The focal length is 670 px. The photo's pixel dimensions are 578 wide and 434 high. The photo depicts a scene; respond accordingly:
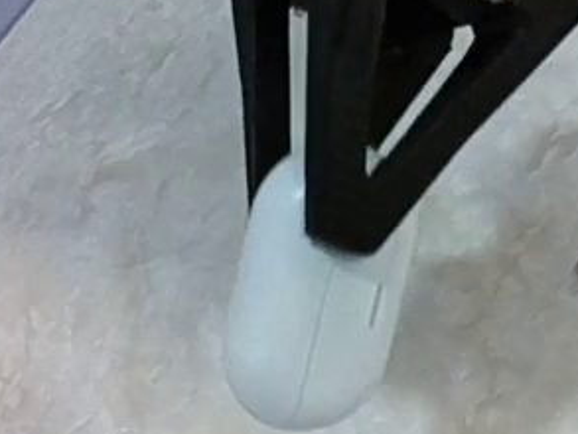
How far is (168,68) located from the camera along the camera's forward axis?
51.5 cm

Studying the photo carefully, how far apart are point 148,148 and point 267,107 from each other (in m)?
0.329

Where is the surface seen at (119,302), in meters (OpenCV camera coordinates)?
(-0.108, 0.054, 0.415)

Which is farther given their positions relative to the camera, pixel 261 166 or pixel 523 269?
pixel 523 269

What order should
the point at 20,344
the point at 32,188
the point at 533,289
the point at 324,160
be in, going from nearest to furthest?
1. the point at 324,160
2. the point at 533,289
3. the point at 20,344
4. the point at 32,188

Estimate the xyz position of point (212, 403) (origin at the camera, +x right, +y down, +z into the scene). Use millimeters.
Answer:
(-45, 105, 370)

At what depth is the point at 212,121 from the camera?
1.562ft

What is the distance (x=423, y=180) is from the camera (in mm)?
136

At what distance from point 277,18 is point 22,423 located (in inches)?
12.94

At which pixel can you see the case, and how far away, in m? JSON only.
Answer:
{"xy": [318, 316], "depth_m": 0.141}

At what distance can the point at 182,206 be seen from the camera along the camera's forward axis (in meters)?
0.444

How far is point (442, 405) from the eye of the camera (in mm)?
342

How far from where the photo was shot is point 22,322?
423 millimetres

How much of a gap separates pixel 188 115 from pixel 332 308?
364 millimetres

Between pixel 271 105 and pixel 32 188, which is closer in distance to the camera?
pixel 271 105

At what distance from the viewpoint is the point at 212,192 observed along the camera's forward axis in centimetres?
44.5

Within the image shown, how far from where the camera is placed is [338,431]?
13.67 inches

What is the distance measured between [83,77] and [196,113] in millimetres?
120
